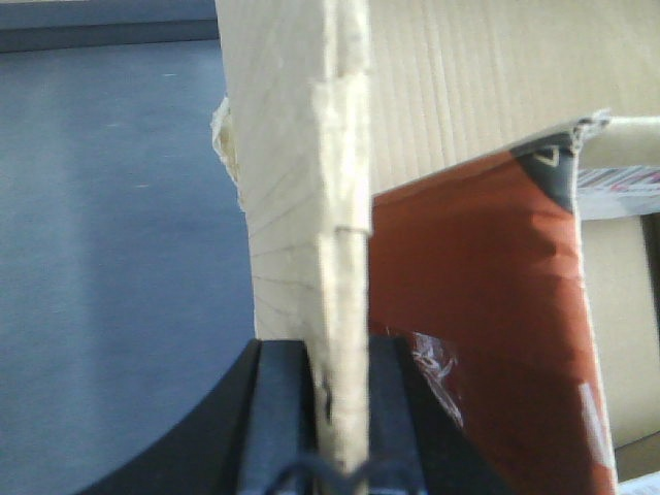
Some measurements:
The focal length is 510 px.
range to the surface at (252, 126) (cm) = 14.9
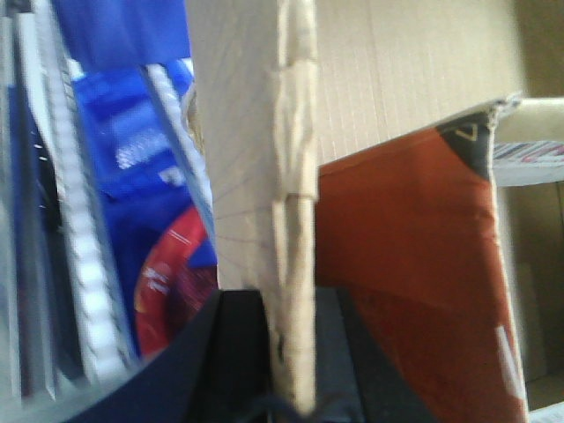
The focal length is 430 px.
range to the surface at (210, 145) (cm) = 17.4
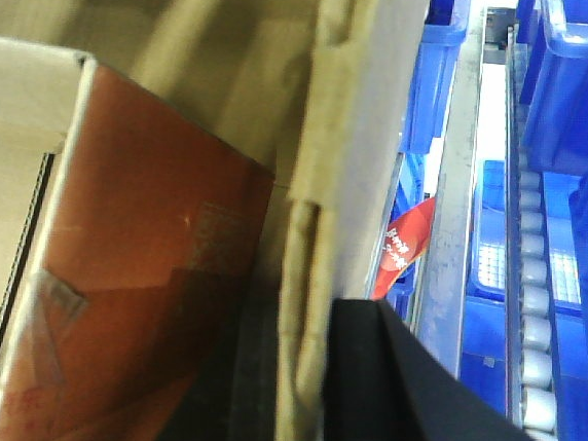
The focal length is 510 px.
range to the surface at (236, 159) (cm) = 19.0
